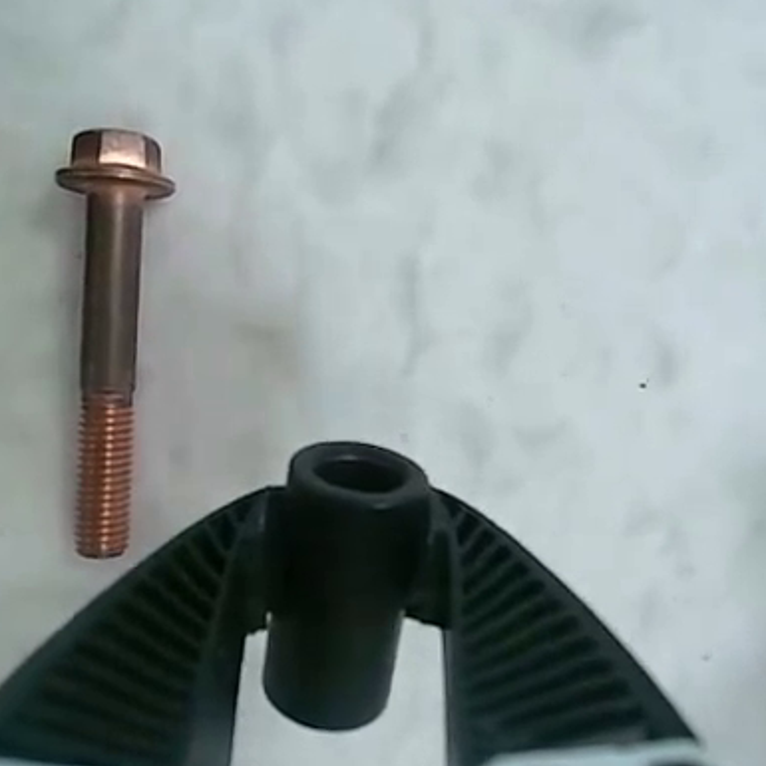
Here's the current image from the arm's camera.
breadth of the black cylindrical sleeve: 1.9 cm
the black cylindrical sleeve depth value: 12.1 cm
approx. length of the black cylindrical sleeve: 4.0 cm
